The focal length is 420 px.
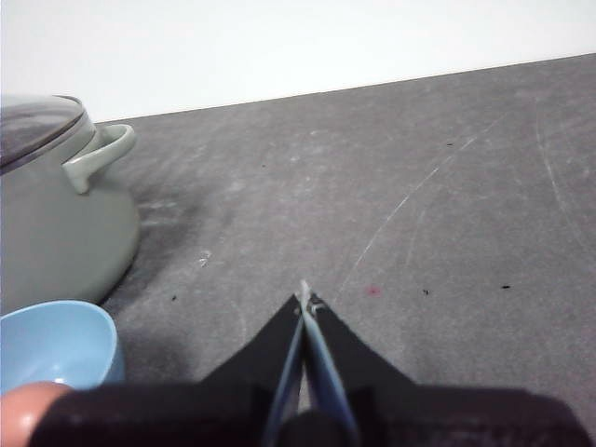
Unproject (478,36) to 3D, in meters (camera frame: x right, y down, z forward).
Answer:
(0.273, -0.293, 0.667)

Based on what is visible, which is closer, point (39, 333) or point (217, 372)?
point (217, 372)

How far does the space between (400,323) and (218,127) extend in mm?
500

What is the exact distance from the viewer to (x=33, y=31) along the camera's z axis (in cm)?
73.8

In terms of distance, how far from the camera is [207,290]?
341 millimetres

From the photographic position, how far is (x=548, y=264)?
0.30 metres

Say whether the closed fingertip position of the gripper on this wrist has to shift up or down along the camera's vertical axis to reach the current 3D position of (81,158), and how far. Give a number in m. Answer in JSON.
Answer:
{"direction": "up", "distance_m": 0.070}

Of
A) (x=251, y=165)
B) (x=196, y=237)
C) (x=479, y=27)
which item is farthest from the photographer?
(x=479, y=27)

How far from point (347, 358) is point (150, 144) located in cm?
64.2

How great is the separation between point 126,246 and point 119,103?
1.824 feet

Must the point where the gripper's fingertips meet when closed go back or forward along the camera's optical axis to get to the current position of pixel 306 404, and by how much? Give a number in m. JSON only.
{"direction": "forward", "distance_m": 0.096}

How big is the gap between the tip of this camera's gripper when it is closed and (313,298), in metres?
0.01

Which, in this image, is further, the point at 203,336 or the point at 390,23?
the point at 390,23

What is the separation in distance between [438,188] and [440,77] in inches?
14.42

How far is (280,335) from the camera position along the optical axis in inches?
3.89

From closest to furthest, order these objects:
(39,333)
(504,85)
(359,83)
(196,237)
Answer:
(39,333) → (196,237) → (504,85) → (359,83)

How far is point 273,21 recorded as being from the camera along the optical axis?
69.6cm

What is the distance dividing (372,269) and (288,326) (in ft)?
0.75

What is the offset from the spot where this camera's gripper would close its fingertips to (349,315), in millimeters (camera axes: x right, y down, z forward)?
(31, 39, 157)

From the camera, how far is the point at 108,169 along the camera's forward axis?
33.1cm

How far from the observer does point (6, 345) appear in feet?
0.86

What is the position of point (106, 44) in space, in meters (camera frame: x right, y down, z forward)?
(-0.350, -0.314, 0.744)

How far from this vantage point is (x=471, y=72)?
693 millimetres

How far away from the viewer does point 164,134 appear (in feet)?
2.26

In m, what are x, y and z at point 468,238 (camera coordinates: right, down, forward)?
(0.130, 0.013, 0.336)

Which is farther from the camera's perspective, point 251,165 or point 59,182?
point 251,165

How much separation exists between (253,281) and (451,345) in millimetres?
157
